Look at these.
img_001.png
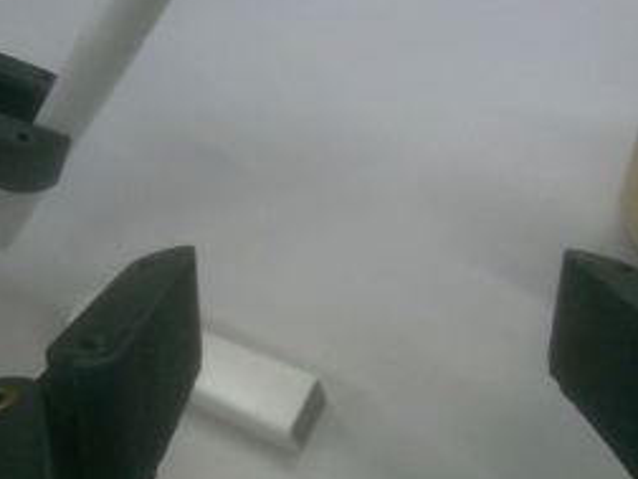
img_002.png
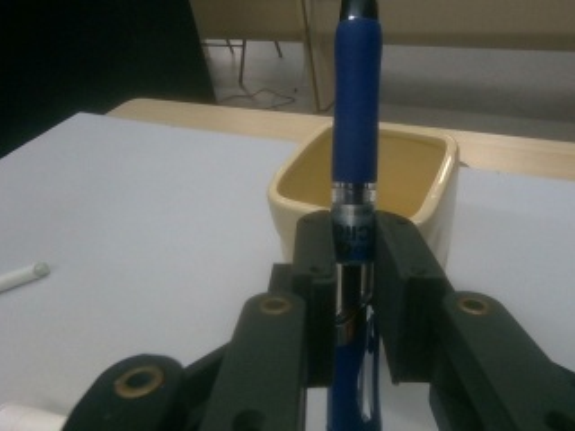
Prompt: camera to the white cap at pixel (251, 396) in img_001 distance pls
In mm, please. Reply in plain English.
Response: 162 millimetres, roughly.

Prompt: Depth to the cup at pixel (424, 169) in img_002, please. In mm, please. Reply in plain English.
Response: It's about 220 millimetres away.

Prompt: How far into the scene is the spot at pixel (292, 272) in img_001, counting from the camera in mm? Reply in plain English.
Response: I'd estimate 213 millimetres.

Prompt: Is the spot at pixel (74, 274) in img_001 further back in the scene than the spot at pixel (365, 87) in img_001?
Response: no

